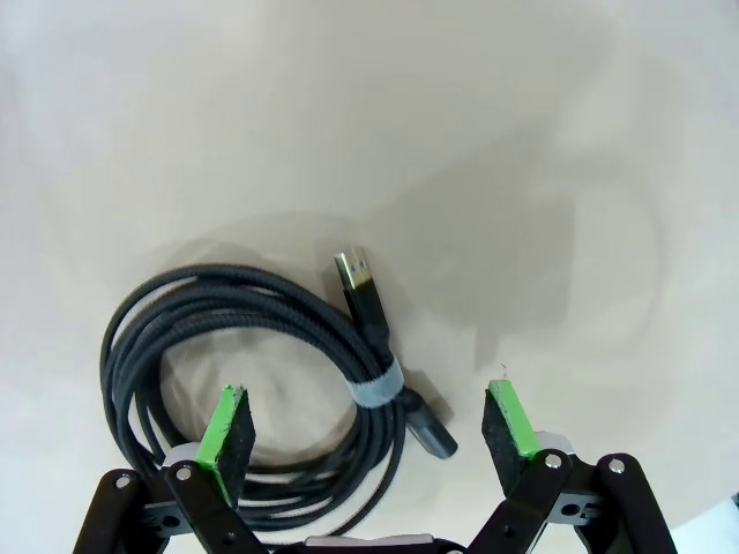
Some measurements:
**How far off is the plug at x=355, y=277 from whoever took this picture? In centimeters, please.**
The depth is 14 centimeters.

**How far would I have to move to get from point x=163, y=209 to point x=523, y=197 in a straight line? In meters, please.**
Somewhere around 0.13 meters.

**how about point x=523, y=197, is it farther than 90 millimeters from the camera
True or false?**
true

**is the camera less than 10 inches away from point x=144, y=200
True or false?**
true

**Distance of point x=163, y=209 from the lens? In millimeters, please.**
141 millimeters or so.

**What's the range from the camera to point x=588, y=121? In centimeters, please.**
Depth: 13 centimeters.

